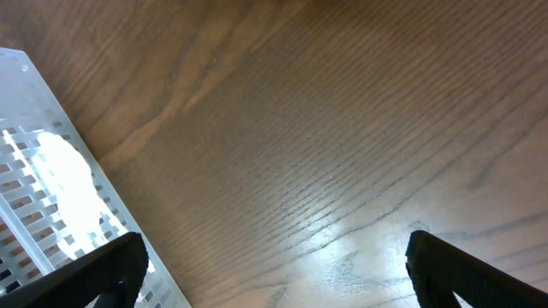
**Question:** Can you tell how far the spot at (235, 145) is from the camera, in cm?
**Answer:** 23.3 cm

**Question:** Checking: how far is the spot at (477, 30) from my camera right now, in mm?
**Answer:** 175 mm

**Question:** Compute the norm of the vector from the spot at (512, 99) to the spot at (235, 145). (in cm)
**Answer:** 19.8 cm

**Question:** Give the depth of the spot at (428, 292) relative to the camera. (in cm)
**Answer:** 8.7 cm

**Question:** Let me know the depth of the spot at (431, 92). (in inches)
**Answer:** 7.5 in

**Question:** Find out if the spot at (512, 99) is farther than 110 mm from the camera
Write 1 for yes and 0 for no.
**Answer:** 1

